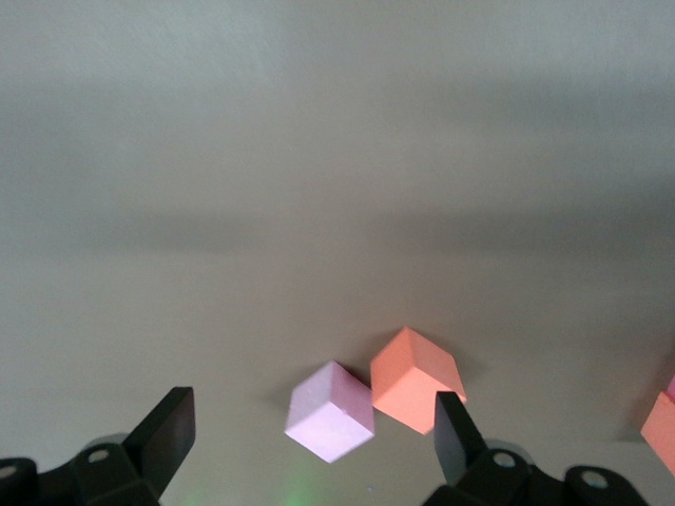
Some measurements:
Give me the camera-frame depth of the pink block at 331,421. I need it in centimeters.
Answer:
It's 38.6 cm away.
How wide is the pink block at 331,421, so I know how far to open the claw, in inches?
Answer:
Roughly 3.6 in.
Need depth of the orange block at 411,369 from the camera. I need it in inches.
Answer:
The camera is 14.0 in from the orange block at 411,369.
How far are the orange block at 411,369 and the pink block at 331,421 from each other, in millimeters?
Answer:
roughly 96 mm
